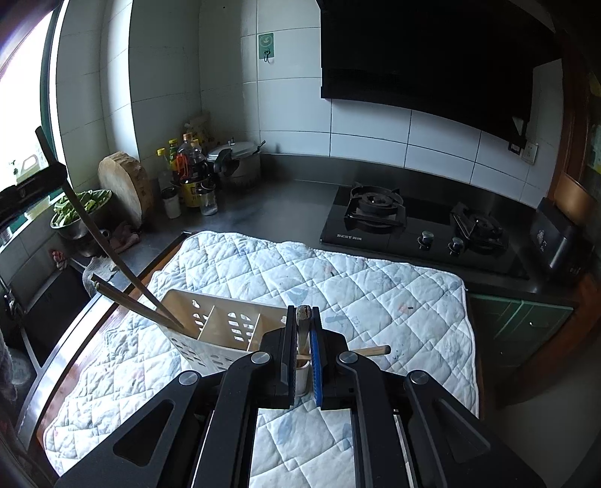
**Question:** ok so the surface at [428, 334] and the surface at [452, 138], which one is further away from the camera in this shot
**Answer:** The surface at [452, 138]

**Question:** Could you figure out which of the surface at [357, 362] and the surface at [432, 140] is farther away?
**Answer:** The surface at [432, 140]

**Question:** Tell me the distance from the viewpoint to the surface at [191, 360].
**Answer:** 0.285 meters

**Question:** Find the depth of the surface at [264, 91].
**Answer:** 0.825 meters

